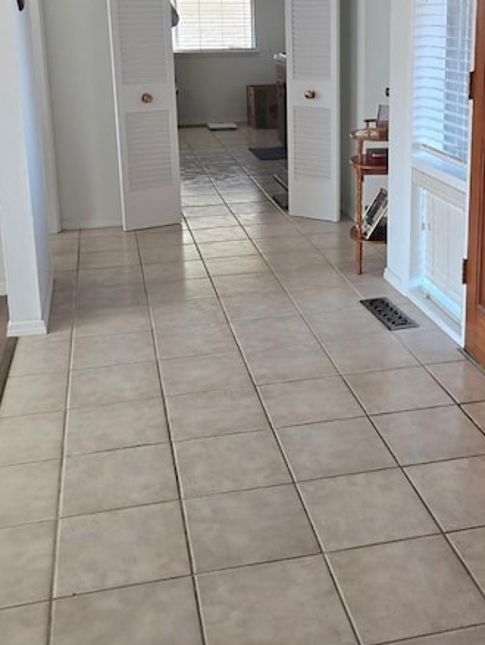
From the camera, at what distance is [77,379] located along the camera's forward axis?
11.1 feet

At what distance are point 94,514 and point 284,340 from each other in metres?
1.37

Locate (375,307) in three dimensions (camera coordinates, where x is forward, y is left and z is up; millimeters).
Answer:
(3981, -643, 74)

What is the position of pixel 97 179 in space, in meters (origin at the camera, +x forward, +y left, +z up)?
(5.55, 0.96, 0.96)

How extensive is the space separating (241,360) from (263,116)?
6822 mm

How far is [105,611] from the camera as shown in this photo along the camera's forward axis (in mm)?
2143

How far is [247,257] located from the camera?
4.83 metres

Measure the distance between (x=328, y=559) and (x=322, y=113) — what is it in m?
3.67

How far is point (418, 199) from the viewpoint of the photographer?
12.8ft

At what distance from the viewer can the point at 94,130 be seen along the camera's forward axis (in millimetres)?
5471

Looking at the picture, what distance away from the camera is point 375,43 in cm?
495

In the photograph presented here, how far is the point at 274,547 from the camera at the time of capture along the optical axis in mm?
2334

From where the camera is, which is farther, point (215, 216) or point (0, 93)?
point (215, 216)

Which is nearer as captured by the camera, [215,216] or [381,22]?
[381,22]

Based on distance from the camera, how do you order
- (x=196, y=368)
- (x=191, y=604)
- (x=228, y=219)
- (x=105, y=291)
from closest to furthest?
1. (x=191, y=604)
2. (x=196, y=368)
3. (x=105, y=291)
4. (x=228, y=219)

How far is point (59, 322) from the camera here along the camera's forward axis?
399 cm

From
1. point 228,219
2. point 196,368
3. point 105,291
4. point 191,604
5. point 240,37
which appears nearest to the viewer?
point 191,604

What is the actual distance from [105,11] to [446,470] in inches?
154

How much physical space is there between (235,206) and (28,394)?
10.2 ft

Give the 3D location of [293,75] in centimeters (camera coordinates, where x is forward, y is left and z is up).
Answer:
(540, -34, 165)

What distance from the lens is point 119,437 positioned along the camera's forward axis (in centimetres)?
295

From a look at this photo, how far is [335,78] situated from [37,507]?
355 cm

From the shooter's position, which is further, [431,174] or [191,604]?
[431,174]
